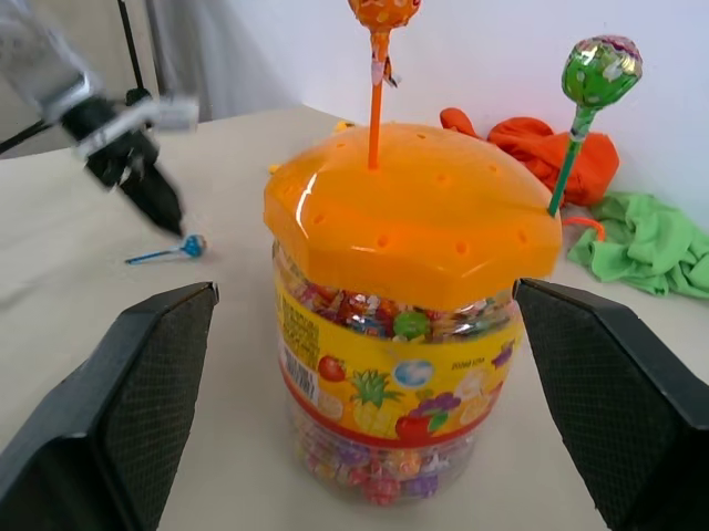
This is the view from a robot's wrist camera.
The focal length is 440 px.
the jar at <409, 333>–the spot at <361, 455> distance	10.2 centimeters
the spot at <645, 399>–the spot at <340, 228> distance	12.6 centimeters
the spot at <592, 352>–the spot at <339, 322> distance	13.2 centimeters
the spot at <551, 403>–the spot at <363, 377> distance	12.6 centimeters
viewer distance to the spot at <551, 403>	8.6 centimeters
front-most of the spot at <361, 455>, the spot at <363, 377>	the spot at <363, 377>
